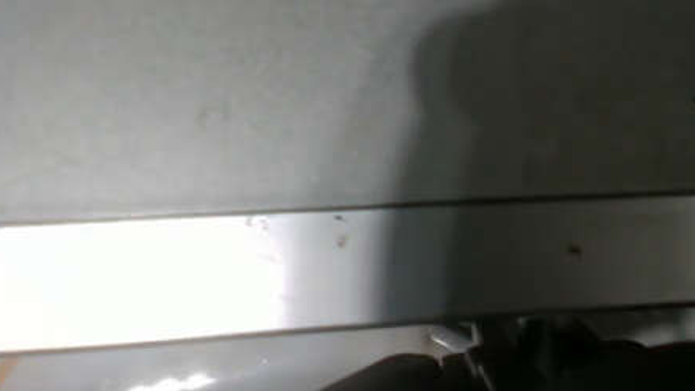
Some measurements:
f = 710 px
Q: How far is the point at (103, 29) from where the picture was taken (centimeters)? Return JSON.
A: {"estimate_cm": 13.7}
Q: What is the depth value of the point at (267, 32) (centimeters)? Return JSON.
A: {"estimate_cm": 13.8}
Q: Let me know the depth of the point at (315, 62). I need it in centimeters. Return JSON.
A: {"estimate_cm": 13.7}
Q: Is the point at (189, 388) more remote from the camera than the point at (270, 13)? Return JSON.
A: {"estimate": true}
